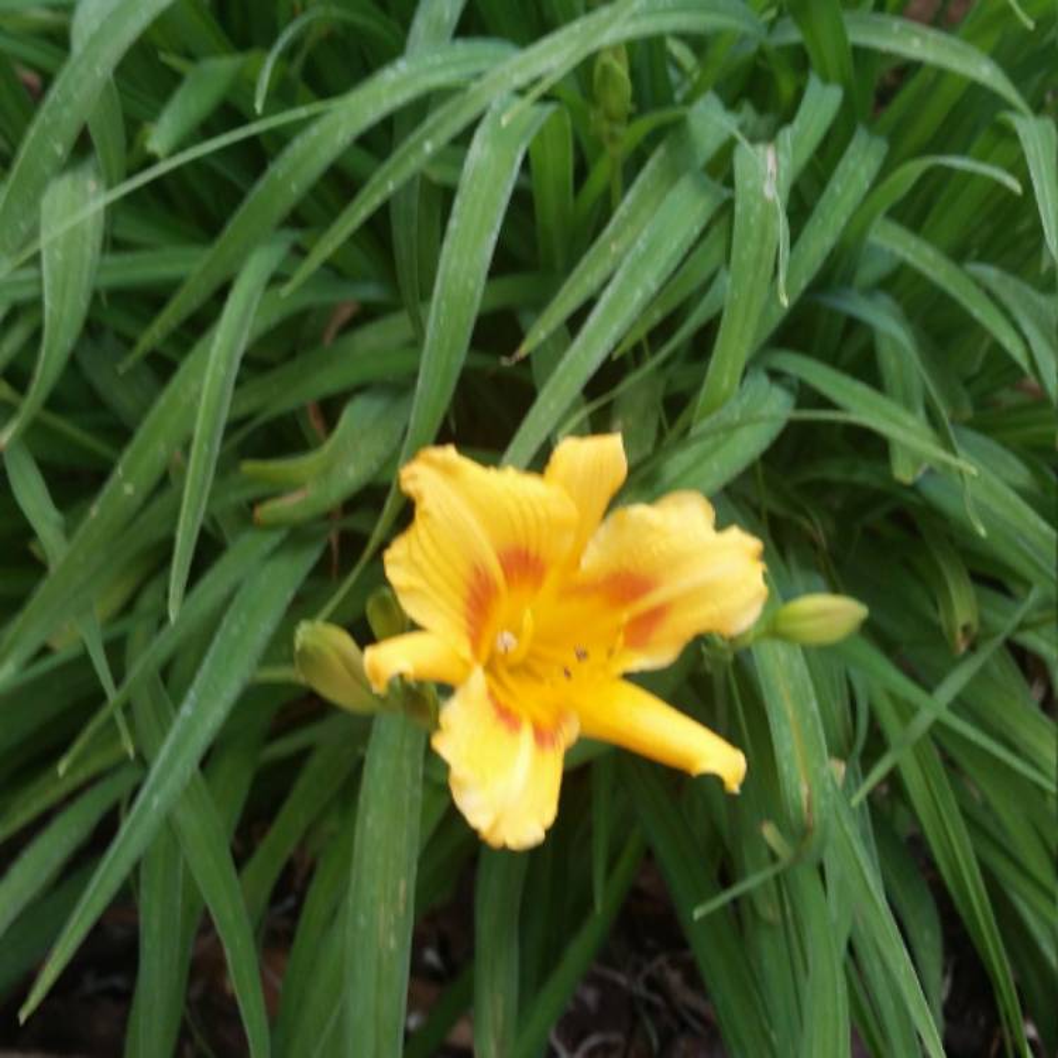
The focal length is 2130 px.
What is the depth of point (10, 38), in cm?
56.1
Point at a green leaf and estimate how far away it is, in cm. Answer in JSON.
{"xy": [185, 738], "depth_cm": 50.9}
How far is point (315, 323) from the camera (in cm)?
60.6
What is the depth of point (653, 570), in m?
0.488
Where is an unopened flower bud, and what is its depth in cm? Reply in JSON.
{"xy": [333, 666], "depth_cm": 46.5}
